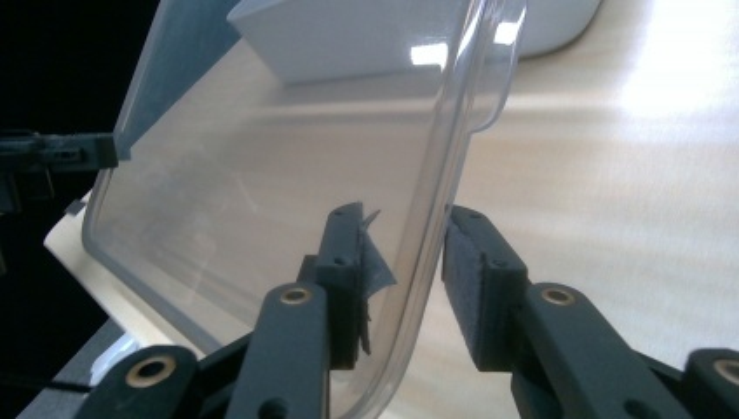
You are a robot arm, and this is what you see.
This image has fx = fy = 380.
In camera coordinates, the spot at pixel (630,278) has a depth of 13.5 centimeters.
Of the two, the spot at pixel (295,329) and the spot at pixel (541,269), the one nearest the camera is the spot at pixel (295,329).
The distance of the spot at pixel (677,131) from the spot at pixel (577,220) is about 5.8 centimeters.
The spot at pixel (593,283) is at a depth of 14.0 centimeters.
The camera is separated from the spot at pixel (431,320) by 16.2 centimeters.
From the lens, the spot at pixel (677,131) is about 16.0 centimeters away.
